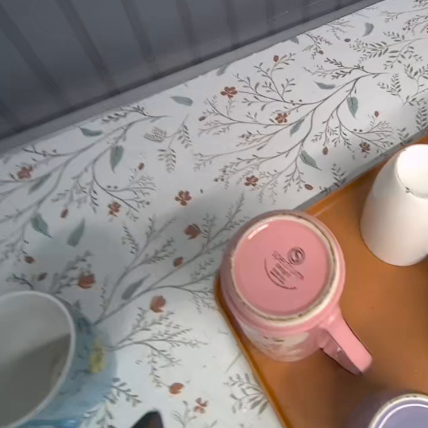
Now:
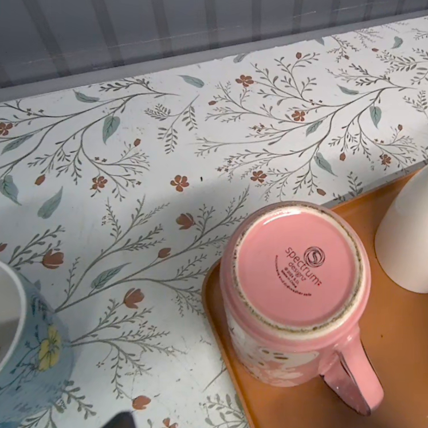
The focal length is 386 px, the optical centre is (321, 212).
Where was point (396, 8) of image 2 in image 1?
out of view
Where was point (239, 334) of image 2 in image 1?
[243, 326]
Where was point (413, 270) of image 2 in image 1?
[394, 248]
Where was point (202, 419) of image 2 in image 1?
[227, 395]
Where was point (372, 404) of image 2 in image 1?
[362, 367]
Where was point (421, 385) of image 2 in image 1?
[410, 345]
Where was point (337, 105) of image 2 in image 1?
[316, 102]
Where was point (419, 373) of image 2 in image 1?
[407, 335]
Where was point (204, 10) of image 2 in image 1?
[183, 32]
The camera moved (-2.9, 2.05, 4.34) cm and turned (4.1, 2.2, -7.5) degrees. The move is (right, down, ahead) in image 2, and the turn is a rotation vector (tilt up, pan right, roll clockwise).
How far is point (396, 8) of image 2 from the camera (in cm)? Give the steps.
Match in image 1: out of view, so can't triangulate
Estimated depth ≈ 56.9 cm
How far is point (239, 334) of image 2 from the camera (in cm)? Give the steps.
Match in image 1: (243, 326)
Lens distortion: small, but non-square pixels can throw off triangulation
Estimated depth ≈ 22.1 cm
